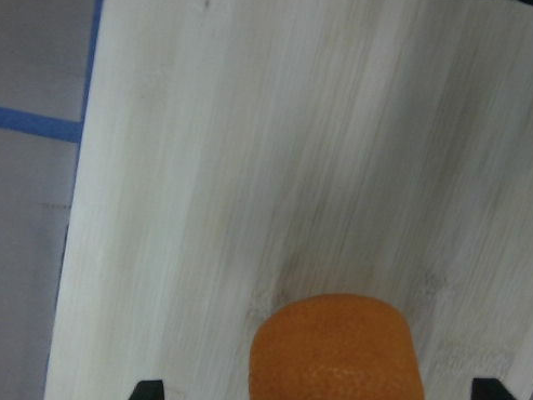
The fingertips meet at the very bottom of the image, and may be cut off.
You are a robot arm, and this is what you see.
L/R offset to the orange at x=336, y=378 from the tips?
That's 1.0 cm to the right.
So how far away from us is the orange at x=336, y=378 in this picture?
Estimated at 18.1 cm.
